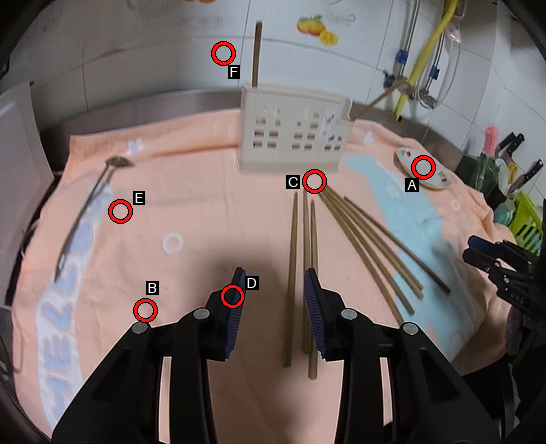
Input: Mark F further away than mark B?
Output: yes
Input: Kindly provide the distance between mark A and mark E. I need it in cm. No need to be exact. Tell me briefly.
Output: I get 72 cm.
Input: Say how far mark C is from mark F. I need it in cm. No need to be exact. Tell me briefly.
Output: Around 30 cm.
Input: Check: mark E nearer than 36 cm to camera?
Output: yes
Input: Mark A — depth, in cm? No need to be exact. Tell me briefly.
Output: The camera is 50 cm from mark A.
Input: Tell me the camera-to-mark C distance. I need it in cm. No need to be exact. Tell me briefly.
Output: I'd say 36 cm.
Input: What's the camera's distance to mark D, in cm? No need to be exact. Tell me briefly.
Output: 9 cm.
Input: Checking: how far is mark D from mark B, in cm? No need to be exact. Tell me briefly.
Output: Roughly 14 cm in a straight line.
